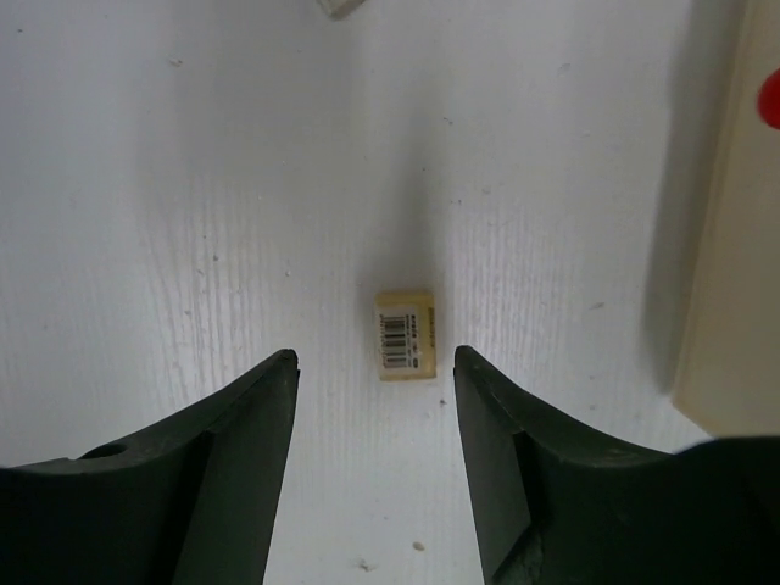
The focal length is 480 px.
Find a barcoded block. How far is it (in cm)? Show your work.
Location: (405, 335)
Edge pixels: (404, 292), (407, 379)
Size in the image = sqrt((407 - 404)^2 + (379 - 292)^2) = 87 px
True size ≈ 3.3 cm
Distance from the camera = focal length * true size / size in the image = 480 * 3.3 / 87 = 18.2 cm
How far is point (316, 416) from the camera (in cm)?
20.0
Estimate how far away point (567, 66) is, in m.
0.169
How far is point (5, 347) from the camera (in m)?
0.195
